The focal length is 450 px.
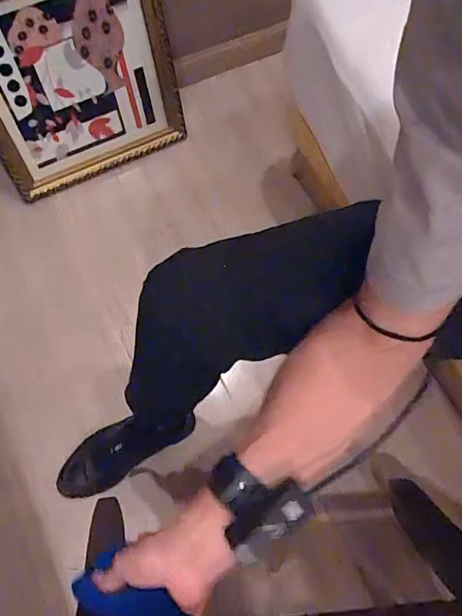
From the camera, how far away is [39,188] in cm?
104.8

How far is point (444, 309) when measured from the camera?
13.37 inches

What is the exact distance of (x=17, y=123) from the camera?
933 millimetres

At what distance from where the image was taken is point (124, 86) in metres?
1.012

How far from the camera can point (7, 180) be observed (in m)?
1.003

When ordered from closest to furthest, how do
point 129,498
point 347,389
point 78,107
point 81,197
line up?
point 347,389 < point 129,498 < point 78,107 < point 81,197

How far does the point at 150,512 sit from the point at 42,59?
0.895 metres

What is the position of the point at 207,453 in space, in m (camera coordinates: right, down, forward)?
(-0.046, 0.282, 0.880)

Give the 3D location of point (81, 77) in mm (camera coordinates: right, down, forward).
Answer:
(-319, -489, 925)

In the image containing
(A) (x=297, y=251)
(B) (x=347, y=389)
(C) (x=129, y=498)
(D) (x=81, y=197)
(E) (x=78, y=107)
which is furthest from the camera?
(D) (x=81, y=197)

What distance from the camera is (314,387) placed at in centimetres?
37.9

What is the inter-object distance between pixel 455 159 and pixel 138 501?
2.619 ft

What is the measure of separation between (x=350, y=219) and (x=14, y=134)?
2.696 ft

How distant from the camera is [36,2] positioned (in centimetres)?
80.1

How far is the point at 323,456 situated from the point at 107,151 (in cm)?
94.9

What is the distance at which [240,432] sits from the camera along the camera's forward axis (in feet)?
2.993

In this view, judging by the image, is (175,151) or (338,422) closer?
(338,422)

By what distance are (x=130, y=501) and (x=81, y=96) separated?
33.42 inches

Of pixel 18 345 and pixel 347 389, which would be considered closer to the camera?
pixel 347 389

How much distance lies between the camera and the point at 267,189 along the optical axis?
1.114 metres

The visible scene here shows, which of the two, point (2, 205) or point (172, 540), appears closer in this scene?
point (172, 540)

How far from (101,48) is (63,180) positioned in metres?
0.312

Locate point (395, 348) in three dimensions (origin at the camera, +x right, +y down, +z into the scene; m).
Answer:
(0.131, 0.032, 0.370)
